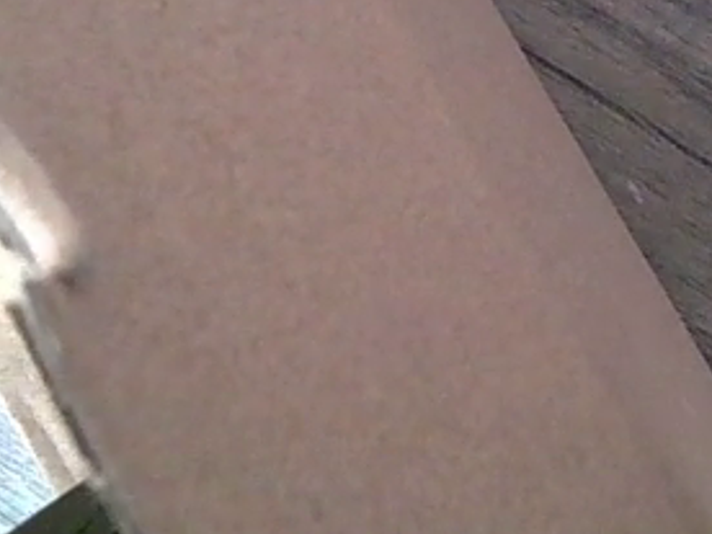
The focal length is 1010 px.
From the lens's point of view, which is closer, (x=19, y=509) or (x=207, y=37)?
(x=207, y=37)

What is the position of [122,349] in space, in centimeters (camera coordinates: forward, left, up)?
(7.1, 1.5, -0.5)

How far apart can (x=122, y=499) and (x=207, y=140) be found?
0.084ft

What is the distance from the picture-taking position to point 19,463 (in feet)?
0.73

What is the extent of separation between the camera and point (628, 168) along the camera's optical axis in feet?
0.57

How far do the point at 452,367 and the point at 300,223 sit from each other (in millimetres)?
17

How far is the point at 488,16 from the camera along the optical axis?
0.17 metres

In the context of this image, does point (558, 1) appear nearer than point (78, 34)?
No

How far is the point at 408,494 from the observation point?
7.7 cm

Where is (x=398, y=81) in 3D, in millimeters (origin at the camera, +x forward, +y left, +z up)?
(88, -4, 16)

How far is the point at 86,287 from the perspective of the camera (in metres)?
0.07

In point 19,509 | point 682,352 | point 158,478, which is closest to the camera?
point 158,478

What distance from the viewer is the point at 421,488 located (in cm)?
7.8

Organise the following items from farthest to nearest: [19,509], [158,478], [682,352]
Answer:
[19,509] > [682,352] > [158,478]

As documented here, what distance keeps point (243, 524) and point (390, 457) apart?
1.1cm

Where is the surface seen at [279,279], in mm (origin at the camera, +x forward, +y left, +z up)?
(77, 5, -1)

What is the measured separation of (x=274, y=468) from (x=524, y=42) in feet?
0.39

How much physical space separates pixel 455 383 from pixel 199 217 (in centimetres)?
2.4

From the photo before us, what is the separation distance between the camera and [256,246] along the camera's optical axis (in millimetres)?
76

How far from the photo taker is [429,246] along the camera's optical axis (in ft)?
0.28

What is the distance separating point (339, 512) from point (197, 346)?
16 mm

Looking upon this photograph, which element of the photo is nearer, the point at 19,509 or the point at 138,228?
the point at 138,228

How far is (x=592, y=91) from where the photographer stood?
173 millimetres
